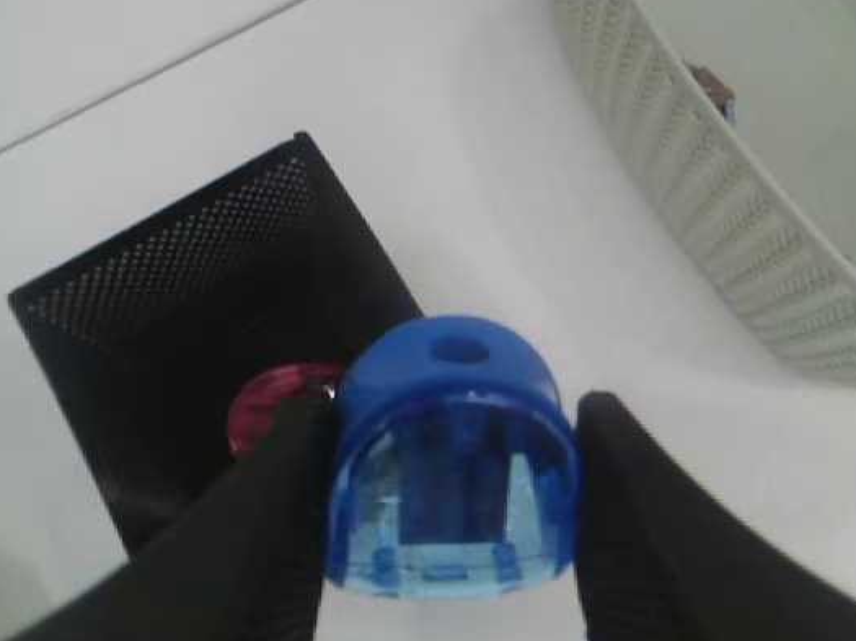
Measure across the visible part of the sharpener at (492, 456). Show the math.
Actual size ~ 3.1 cm
Endpoints: (336, 456), (578, 456)
Size in the image = 578 - 336 = 242 px
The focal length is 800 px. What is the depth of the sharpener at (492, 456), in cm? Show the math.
Depth = focal length * actual size / size in the image = 800 * 3.1 / 242 = 10.2 cm
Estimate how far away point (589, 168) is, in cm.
28.6
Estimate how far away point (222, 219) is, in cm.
18.8
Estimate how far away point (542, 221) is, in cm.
28.0
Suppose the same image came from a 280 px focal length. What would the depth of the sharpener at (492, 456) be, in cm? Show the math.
Depth = focal length * actual size / size in the image = 280 * 3.1 / 242 = 3.6 cm
